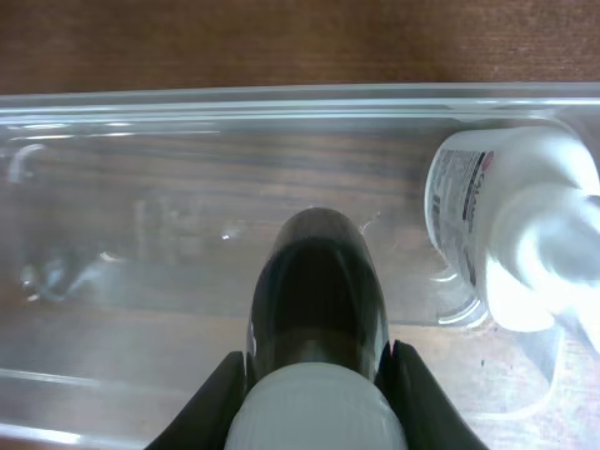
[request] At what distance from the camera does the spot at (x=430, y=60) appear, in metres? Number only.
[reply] 0.205
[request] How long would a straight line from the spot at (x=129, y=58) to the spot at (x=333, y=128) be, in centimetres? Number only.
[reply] 12.2
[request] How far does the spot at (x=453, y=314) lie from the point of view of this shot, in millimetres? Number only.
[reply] 231
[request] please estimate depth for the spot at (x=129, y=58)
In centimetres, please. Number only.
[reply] 22.7
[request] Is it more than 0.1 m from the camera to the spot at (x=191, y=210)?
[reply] Yes.
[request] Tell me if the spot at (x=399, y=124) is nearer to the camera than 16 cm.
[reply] No.
